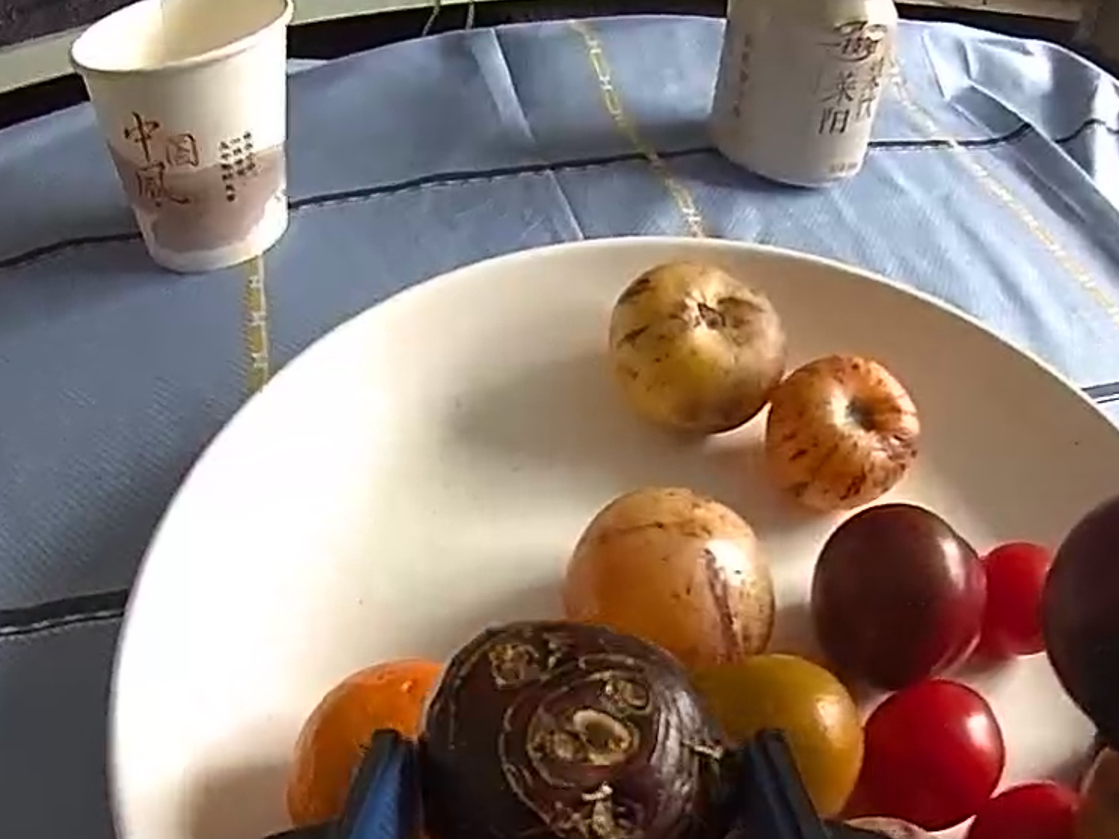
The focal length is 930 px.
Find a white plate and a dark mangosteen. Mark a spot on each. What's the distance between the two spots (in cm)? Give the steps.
White plate: pixel (228, 497), depth ~ 19.0 cm
Dark mangosteen: pixel (582, 771), depth ~ 10.7 cm
Offset across the image ~ 8.3 cm
Depth offset = 19.0 - 10.7 = 8.3 cm
Distance = sqrt(offset across the image**2 + depth offset**2) = sqrt(8.3**2 + 8.3**2) = 11.7 cm
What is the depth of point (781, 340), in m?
0.23
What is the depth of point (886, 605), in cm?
18.2
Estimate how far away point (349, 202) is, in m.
0.32
